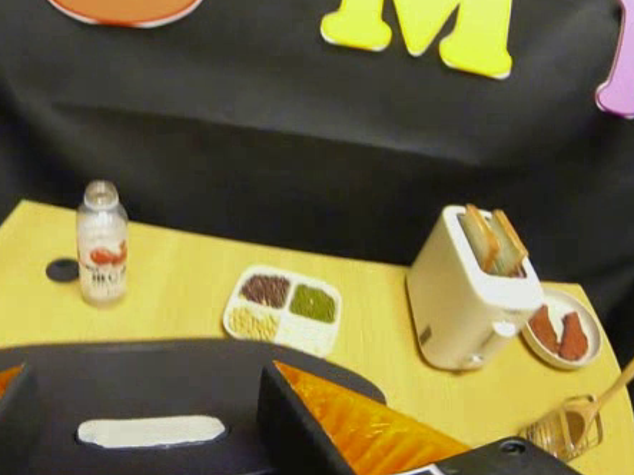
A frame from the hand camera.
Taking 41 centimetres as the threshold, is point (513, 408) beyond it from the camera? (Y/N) Y
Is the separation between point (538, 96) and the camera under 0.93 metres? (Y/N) Y
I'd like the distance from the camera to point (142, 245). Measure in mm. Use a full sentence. Looking through the camera, point (142, 245) is about 648 millimetres away.
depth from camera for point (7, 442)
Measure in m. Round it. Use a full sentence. Point (7, 442) is at a depth of 0.09 metres.
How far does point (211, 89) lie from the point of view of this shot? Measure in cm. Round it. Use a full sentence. From where the picture was taken, point (211, 89) is about 63 centimetres away.
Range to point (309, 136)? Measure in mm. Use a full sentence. The distance between the lens and point (309, 136) is 707 millimetres.
